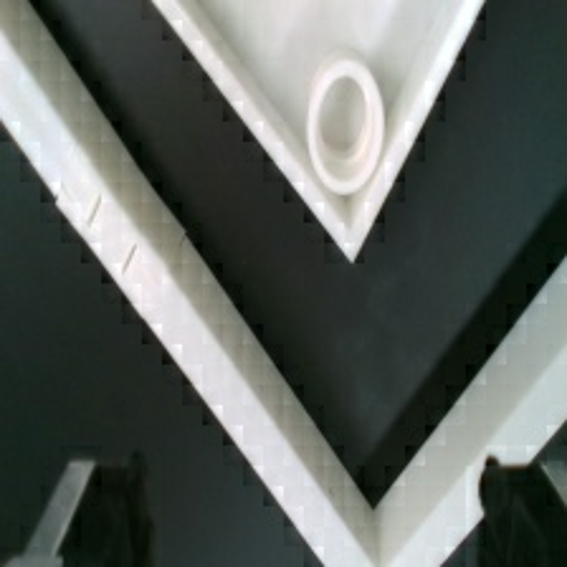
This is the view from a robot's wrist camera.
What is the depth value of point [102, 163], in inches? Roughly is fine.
~8 in
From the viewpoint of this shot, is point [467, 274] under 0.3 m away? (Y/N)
Y
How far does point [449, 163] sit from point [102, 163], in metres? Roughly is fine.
~0.17 m
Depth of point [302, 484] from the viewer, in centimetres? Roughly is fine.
~22 cm
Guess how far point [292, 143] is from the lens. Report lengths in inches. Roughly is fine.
~7 in
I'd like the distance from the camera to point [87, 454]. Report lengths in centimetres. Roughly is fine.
~26 cm
